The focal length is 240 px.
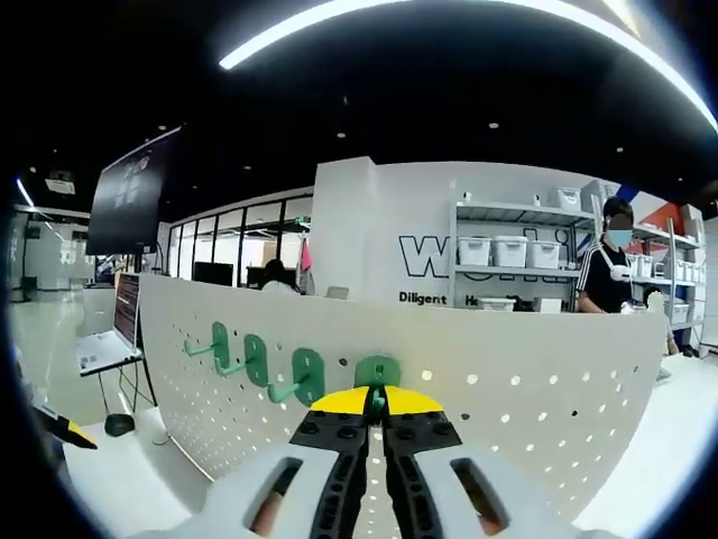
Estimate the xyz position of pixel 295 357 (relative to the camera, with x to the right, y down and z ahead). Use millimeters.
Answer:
(-53, 56, 151)

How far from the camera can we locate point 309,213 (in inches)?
142.08

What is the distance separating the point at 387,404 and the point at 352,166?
299.2 cm

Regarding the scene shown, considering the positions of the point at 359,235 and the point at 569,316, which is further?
the point at 359,235

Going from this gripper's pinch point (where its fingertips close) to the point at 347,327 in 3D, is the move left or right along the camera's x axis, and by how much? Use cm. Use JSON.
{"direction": "left", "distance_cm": 2.6}

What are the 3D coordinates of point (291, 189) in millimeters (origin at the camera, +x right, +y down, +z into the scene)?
(-1359, -1451, 3617)

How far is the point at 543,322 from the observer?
0.337ft

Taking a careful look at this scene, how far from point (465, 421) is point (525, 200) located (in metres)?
2.835

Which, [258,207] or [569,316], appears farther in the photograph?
[258,207]

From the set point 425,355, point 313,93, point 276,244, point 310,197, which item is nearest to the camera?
point 425,355

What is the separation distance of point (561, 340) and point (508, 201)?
2.734m

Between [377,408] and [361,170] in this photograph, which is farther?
[361,170]

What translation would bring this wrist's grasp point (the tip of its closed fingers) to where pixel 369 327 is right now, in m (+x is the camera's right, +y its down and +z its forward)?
(-0.013, -0.026, 0.007)

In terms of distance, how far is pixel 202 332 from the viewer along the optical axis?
0.194 metres

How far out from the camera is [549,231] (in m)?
2.103

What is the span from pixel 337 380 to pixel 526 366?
11.5cm

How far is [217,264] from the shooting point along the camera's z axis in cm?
256.2

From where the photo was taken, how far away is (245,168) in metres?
3.000

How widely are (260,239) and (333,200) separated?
1.971m

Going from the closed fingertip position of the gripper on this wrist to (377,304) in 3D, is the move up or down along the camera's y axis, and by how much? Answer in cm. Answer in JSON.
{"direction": "up", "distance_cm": 3.9}

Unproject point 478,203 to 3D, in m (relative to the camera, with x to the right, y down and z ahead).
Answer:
(0.943, -0.644, 1.901)

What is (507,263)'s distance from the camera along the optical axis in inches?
69.79

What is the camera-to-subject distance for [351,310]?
0.138m

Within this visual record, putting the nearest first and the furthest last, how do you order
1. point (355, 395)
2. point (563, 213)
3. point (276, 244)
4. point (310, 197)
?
point (355, 395) < point (563, 213) < point (310, 197) < point (276, 244)

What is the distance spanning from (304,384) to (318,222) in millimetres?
2813

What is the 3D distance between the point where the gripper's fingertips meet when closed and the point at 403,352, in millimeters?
14

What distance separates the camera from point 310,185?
3513 mm
